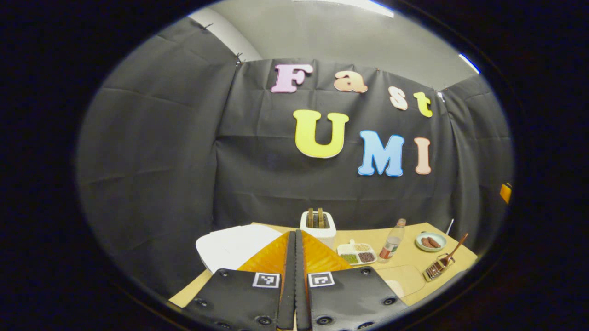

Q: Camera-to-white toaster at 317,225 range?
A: around 0.471 m
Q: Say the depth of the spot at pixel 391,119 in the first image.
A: around 0.849 m
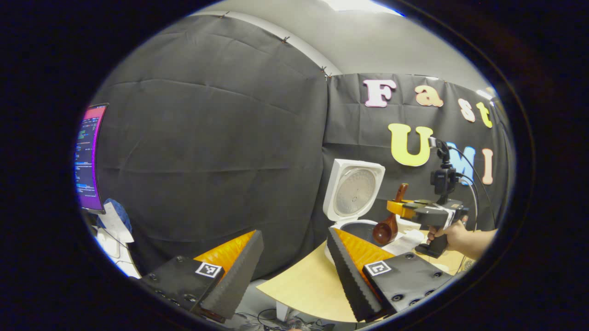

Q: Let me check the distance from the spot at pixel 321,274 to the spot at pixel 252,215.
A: around 0.525 m
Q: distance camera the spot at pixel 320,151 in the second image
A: around 1.197 m
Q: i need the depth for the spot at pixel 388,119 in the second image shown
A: around 0.909 m
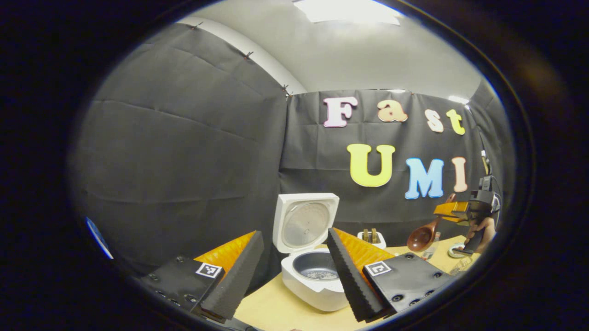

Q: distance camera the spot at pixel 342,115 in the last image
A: around 1.110 m
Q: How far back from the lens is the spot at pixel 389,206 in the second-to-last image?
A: around 0.277 m
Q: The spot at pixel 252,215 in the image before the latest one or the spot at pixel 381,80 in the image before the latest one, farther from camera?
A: the spot at pixel 381,80 in the image before the latest one
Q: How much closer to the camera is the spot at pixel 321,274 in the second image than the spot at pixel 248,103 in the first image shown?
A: 0.527 m
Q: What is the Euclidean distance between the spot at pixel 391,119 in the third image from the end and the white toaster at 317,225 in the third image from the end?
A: around 0.958 m
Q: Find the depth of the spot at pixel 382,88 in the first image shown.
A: around 0.856 m
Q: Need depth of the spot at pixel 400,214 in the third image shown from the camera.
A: around 0.785 m
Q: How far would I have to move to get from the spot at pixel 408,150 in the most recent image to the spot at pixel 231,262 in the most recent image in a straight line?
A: around 1.190 m
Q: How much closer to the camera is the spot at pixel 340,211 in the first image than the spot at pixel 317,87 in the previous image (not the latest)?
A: 0.241 m
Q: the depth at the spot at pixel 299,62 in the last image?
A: around 1.960 m
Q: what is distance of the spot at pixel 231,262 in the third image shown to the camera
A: around 0.079 m
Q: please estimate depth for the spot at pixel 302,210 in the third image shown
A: around 0.455 m
